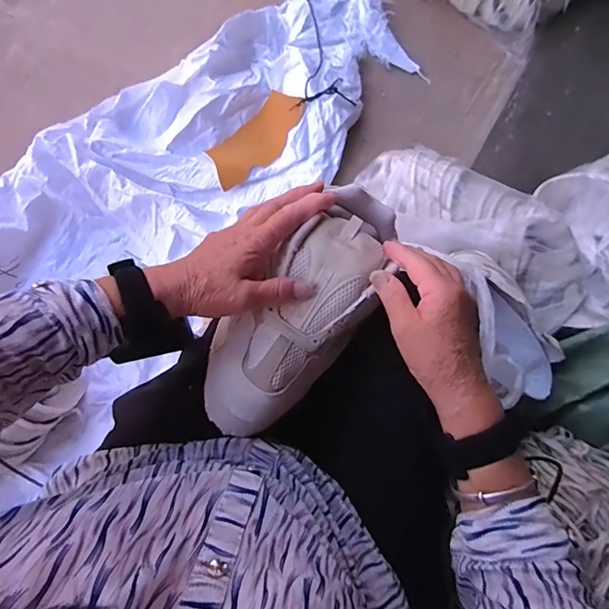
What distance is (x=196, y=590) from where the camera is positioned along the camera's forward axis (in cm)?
26.3

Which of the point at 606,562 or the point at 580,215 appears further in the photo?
the point at 580,215

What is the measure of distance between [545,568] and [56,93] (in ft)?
3.792

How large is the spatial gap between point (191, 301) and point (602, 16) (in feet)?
4.087

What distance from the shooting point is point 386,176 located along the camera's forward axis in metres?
0.826

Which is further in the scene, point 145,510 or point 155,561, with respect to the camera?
point 145,510

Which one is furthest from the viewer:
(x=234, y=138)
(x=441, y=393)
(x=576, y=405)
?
(x=234, y=138)

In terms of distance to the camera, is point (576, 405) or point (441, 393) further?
point (576, 405)

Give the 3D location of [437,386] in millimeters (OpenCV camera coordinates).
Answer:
(100, 61, 333)

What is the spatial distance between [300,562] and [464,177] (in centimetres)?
69.3

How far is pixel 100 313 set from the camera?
12.56 inches

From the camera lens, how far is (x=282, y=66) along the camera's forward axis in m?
0.936

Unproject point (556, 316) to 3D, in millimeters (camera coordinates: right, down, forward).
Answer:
(422, 20, 741)

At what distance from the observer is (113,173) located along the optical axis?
2.754ft

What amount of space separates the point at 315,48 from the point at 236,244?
0.800 m

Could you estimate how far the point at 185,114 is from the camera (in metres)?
0.938

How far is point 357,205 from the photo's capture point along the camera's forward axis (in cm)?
42.1

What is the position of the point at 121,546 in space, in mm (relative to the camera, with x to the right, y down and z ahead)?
(-108, 143, 262)

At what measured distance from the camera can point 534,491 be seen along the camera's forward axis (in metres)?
0.307

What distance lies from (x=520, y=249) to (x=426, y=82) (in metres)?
0.490

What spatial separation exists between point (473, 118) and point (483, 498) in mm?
899

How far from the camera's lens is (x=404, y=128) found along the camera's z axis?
3.180 ft

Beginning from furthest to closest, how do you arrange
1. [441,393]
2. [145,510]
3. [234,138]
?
[234,138] → [441,393] → [145,510]
